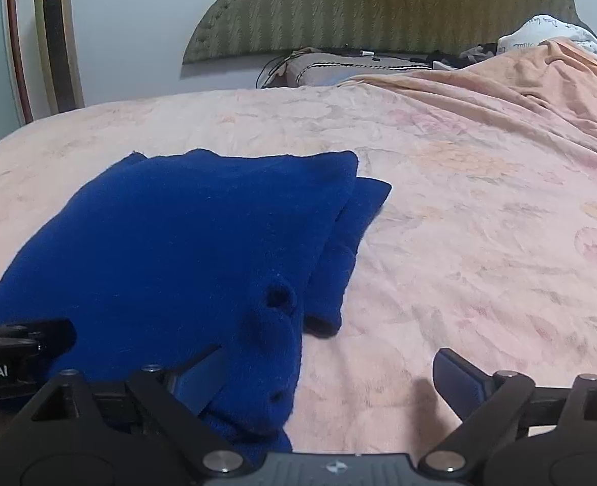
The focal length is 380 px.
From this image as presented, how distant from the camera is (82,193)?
10.56 inches

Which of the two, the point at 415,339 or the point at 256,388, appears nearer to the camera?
the point at 256,388

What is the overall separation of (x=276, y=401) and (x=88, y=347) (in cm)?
10.0

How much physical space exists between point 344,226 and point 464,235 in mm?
96

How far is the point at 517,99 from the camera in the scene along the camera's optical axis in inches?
19.65

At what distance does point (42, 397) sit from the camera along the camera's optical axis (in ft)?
0.233

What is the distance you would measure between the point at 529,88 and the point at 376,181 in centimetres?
49.3

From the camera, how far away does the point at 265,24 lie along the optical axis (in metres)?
1.244

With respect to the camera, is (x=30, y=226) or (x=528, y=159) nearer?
(x=30, y=226)

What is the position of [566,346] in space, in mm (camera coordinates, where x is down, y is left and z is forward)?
(55, -144, 161)

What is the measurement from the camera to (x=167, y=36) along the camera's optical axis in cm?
123.7

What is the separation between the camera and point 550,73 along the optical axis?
534 mm

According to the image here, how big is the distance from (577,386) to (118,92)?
162.0 cm

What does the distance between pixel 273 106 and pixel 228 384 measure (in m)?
0.487

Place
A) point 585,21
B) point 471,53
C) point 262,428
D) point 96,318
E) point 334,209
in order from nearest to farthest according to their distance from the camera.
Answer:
1. point 262,428
2. point 96,318
3. point 334,209
4. point 471,53
5. point 585,21

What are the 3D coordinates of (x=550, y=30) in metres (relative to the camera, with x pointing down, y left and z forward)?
(-0.474, -0.529, 0.590)

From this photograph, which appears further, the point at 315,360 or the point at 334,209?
the point at 334,209

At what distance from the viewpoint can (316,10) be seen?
1.235 meters

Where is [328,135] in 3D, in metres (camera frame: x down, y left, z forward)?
(-0.124, -0.033, 0.426)

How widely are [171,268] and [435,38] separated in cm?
156.1

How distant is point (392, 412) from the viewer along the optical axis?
15.0 centimetres

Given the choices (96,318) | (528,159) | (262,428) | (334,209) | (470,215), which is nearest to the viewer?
(262,428)

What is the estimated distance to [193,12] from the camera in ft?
3.947
